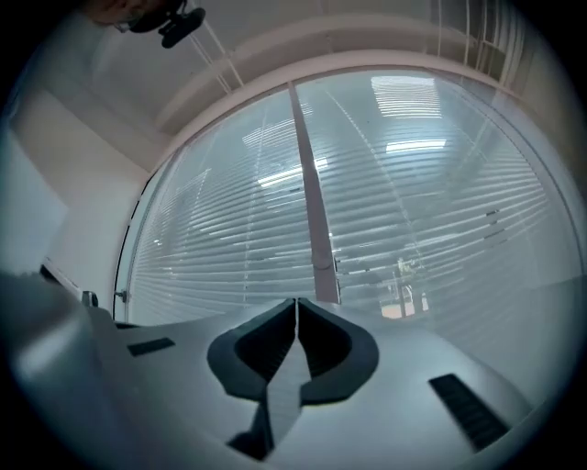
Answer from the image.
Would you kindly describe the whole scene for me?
This is a fisheye view with a pale gripper at the bottom, its black-edged fingers meeting near the middle. Behind it are large glass panes with horizontal white blinds, divided by a narrow upright bar. Bright lights show in the glass, and a dark object is partly visible at the top left.

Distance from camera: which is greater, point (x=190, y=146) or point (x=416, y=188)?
point (x=190, y=146)

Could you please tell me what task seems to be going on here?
No clear task; the gripper appears idle.

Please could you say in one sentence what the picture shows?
The picture shows a gripper with dark fingertips in front of a large window covered by white slatted blinds, seen through a wide fisheye lens.

